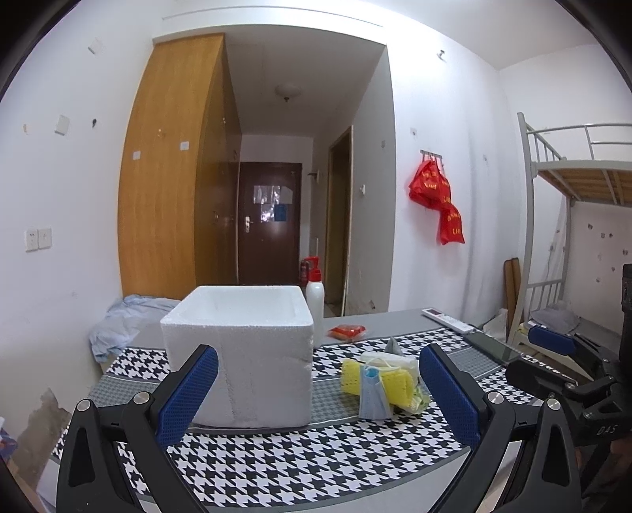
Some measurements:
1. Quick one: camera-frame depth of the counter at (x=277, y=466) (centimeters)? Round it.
22 cm
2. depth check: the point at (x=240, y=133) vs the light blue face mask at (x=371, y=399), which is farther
the point at (x=240, y=133)
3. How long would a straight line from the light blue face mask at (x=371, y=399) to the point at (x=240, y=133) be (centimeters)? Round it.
405 cm
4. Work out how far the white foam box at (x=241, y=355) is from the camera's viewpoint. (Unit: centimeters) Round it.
25 cm
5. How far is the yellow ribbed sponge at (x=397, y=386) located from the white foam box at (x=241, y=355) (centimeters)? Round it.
20 cm
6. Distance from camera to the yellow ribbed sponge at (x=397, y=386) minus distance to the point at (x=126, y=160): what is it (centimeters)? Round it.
-82 cm
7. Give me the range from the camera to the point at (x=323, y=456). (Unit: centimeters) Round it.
24 cm
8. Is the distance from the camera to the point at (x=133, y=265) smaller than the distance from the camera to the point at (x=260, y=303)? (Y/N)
N
